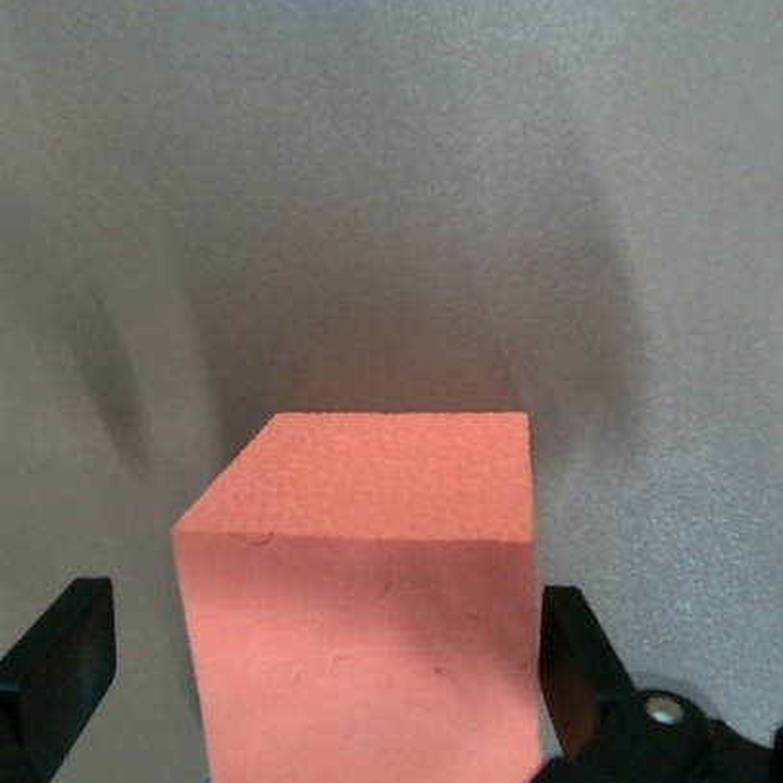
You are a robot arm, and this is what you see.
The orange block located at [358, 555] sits 54 mm from the gripper's fingertips.
